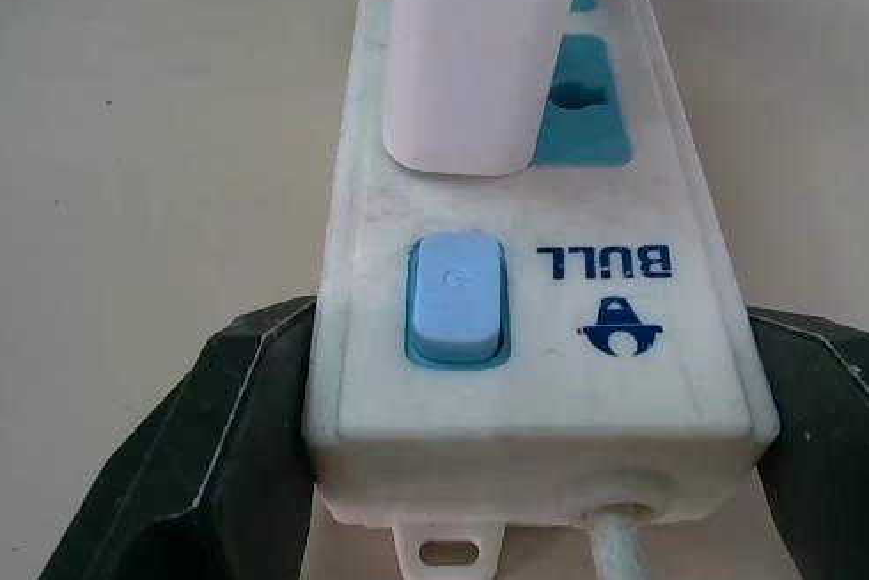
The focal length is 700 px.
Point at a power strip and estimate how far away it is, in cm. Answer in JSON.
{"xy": [625, 394], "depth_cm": 8.1}
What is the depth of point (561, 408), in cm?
8.0
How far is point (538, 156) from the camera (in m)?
0.105
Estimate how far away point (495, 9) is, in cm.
8.5
